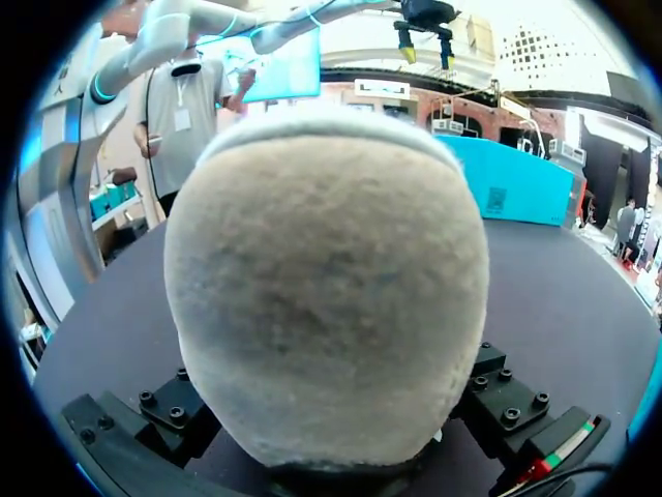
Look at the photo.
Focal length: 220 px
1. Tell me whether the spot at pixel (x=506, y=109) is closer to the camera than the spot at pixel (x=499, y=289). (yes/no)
no
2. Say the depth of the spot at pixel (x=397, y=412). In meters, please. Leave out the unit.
0.042
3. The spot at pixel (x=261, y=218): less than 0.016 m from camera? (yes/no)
no
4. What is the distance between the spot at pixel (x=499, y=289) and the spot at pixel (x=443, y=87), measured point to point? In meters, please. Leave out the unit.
6.225
